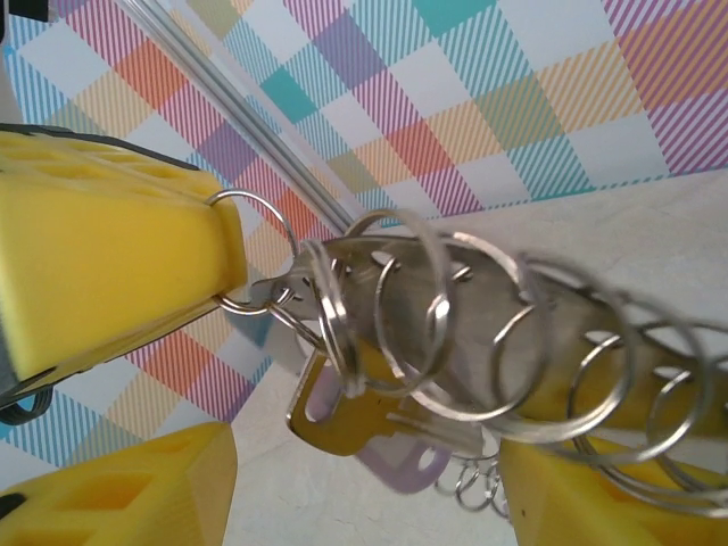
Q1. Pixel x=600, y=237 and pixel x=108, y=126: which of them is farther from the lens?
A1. Pixel x=108, y=126

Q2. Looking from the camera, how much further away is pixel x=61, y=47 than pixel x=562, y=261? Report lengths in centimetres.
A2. ~17 cm

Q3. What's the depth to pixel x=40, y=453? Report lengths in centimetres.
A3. ~64 cm

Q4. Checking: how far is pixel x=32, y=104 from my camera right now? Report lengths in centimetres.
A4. ~66 cm

